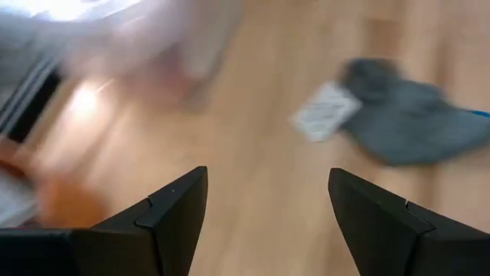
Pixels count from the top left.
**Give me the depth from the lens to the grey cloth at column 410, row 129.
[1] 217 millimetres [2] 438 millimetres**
1

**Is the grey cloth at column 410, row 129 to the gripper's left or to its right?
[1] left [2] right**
2

